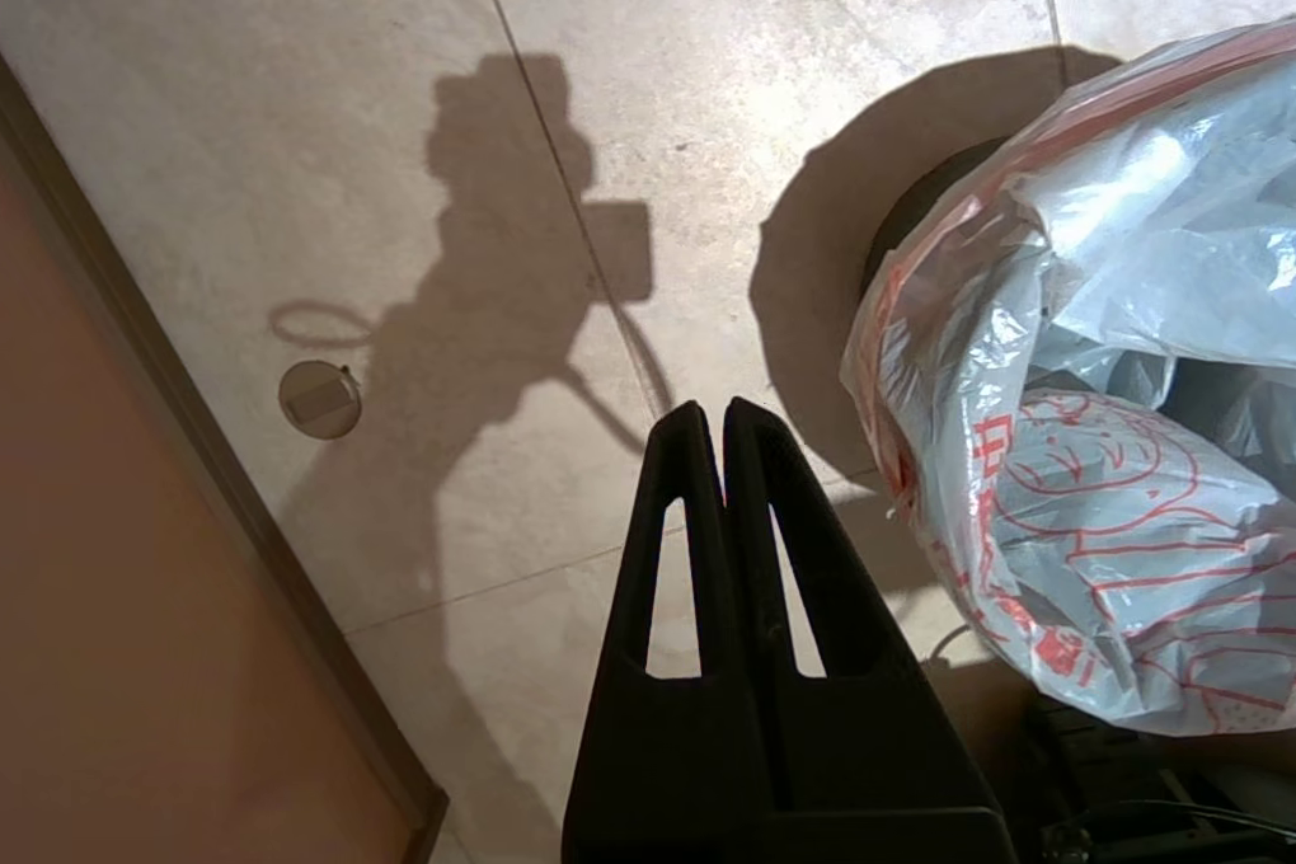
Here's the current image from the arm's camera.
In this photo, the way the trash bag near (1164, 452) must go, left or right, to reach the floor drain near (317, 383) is left.
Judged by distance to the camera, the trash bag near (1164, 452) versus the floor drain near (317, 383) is closer.
